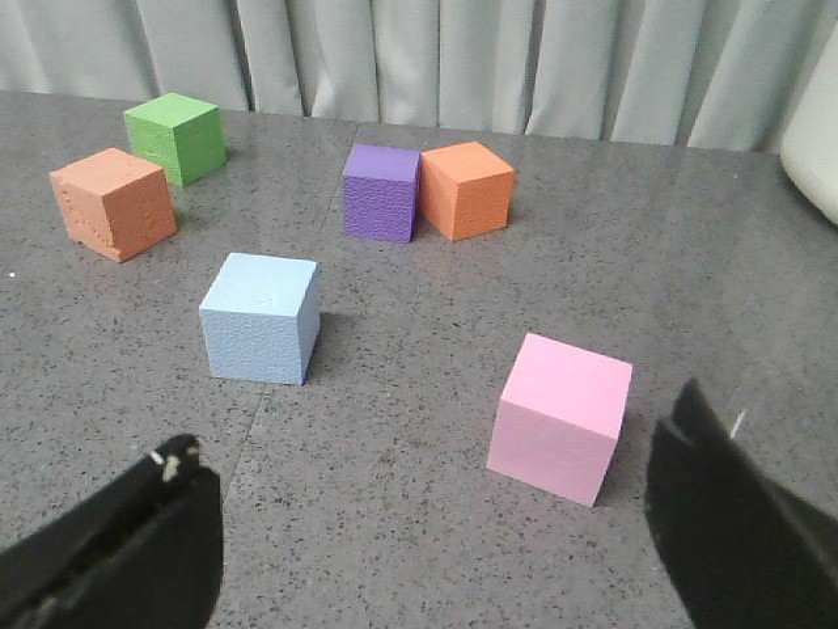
Prompt: In a straight line, how far is the block at [566, 392] from the fingertips?
1. 17.0 cm 2. 24.3 cm
Response: 2

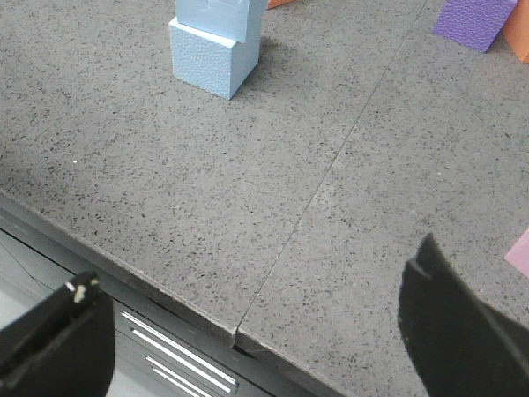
Prompt: In a straight line, how far is the block at [214, 63] from the fingertips?
1. 62.2 cm 2. 28.7 cm 3. 13.2 cm 4. 6.1 cm
Response: 2

